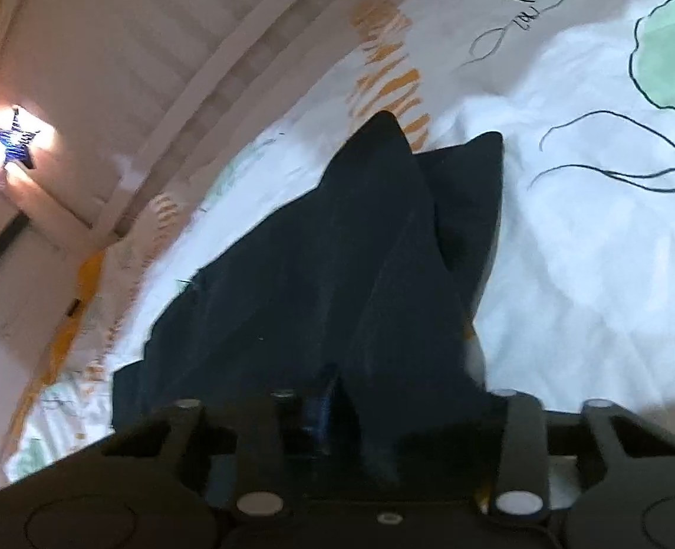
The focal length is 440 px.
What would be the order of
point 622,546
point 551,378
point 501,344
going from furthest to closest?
point 501,344 → point 551,378 → point 622,546

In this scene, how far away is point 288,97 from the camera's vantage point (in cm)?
84.3

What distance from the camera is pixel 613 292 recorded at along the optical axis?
11.0cm

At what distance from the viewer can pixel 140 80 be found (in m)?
1.107

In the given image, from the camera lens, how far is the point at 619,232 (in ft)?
0.388

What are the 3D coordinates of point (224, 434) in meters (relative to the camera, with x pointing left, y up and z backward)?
(0.024, -0.032, -0.085)

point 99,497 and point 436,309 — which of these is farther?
point 436,309

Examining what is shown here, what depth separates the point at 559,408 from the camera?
0.339 feet

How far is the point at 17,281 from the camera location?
1.188 meters

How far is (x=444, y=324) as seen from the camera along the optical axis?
0.138 m

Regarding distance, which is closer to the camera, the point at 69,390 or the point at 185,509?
the point at 185,509

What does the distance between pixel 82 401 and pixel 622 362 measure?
1.014 metres

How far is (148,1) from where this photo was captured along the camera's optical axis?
0.948m

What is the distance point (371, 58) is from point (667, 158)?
0.515m

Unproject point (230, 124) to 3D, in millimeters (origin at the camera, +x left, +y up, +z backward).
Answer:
(299, 406, -1131)

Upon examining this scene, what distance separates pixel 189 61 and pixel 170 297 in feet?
2.489

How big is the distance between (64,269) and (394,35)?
4.400 feet
